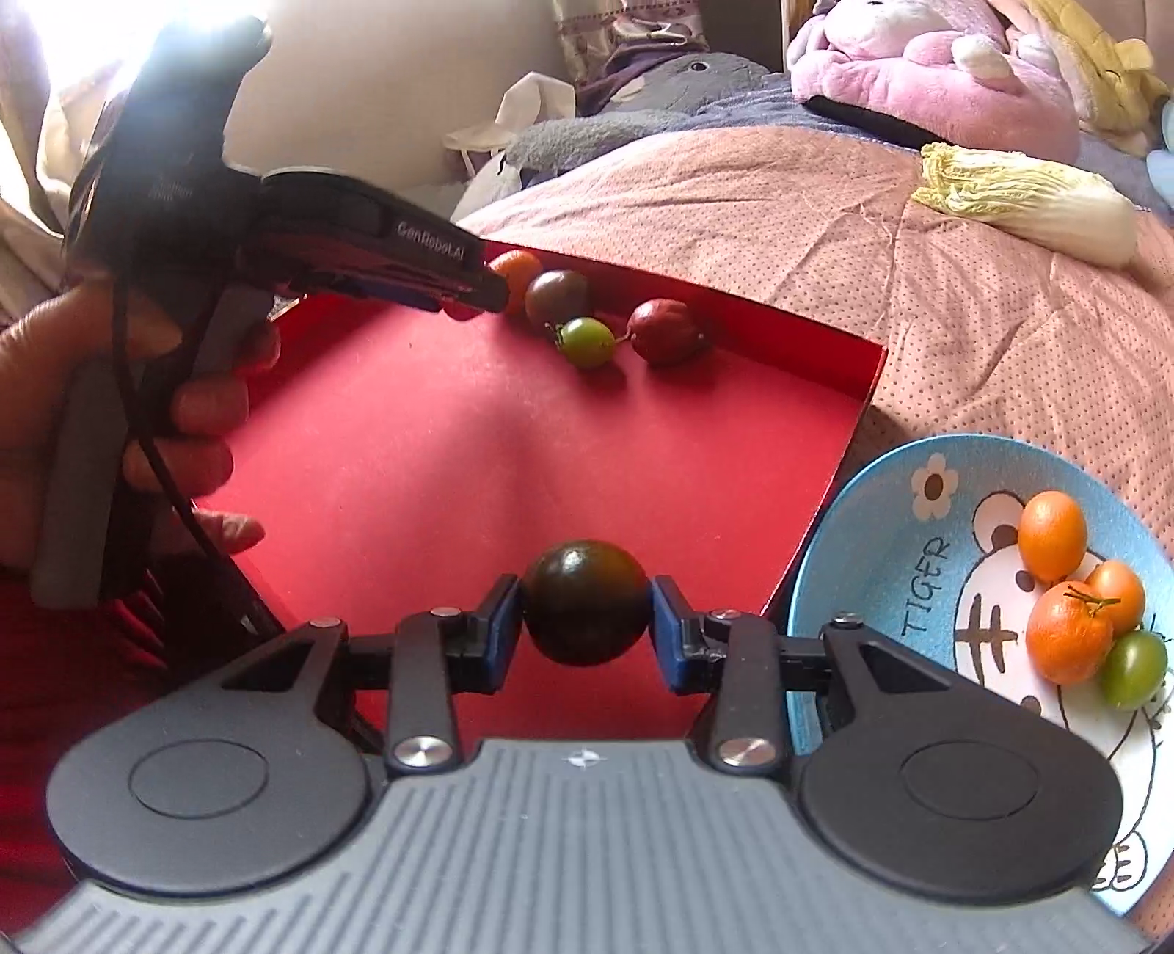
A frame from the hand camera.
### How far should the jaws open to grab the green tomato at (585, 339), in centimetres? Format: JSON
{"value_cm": 2.6}

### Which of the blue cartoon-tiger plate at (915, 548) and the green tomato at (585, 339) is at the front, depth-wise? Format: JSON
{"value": "blue cartoon-tiger plate"}

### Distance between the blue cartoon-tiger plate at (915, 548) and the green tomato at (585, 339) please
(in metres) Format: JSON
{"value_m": 0.178}

